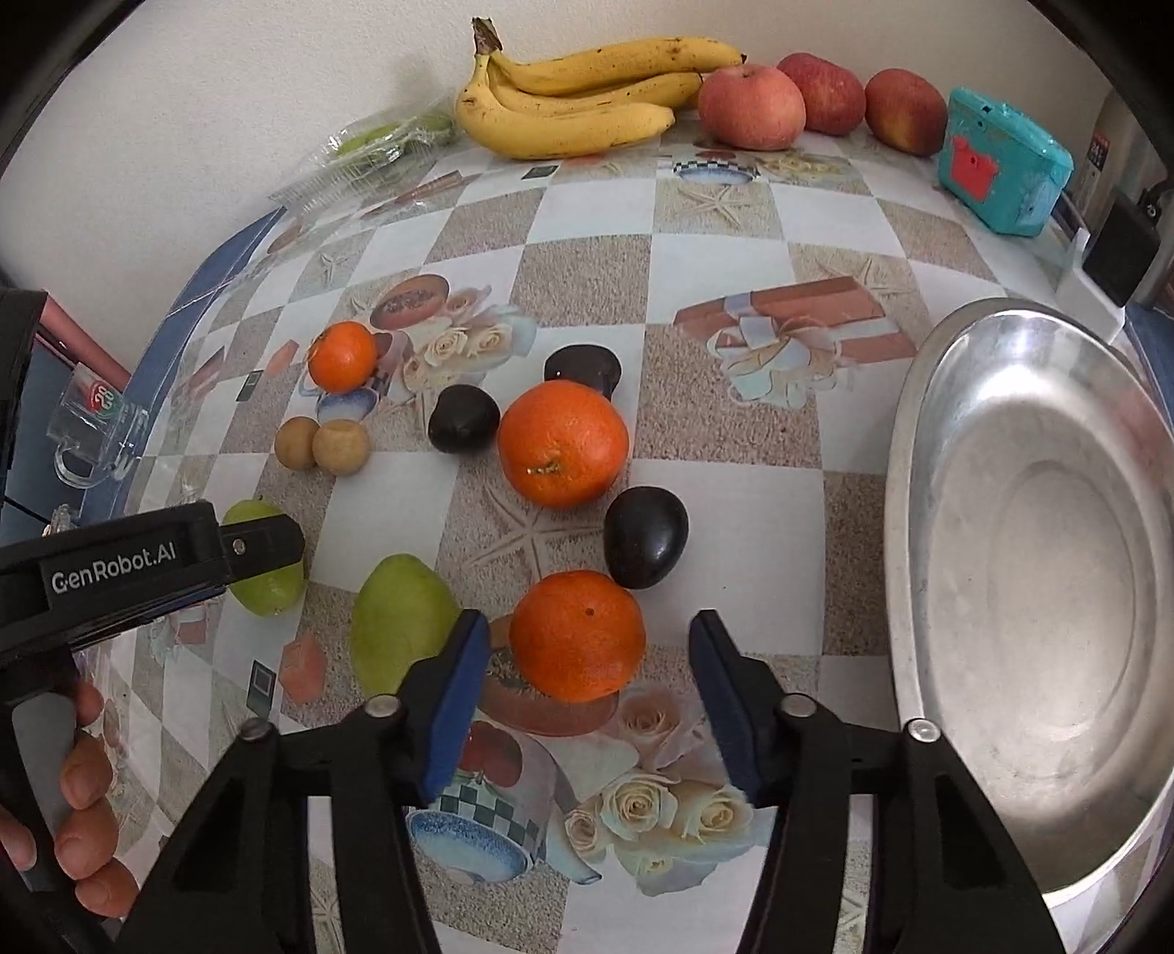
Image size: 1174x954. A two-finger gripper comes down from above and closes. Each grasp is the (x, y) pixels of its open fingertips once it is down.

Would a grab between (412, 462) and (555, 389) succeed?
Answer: No

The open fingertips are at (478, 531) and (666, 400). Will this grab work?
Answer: Yes

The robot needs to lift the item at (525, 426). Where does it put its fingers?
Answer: [[493, 510], [654, 420]]

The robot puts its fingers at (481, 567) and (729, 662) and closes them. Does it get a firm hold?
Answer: Yes

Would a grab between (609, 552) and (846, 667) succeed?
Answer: No

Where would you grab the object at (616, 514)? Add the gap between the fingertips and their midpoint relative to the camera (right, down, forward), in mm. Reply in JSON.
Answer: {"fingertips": [[515, 710], [696, 484]], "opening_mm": 88, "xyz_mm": [7, 28, 130]}

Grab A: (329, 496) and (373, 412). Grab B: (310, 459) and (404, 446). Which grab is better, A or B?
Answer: A

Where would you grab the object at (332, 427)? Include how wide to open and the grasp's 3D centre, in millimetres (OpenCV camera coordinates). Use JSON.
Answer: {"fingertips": [[321, 498], [381, 408]], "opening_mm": 47, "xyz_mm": [-103, -23, 178]}

